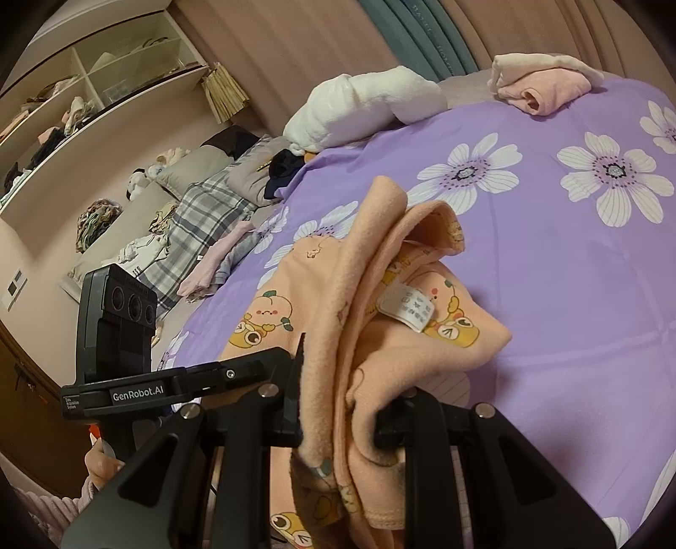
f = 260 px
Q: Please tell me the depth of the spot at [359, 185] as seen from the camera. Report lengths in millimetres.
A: 620 mm
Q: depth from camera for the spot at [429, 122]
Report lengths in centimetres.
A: 53.3 cm
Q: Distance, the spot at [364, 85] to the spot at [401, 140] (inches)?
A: 6.9 in
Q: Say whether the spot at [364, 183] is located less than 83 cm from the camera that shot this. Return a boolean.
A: True
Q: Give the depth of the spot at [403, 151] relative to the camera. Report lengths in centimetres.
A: 57.7 cm
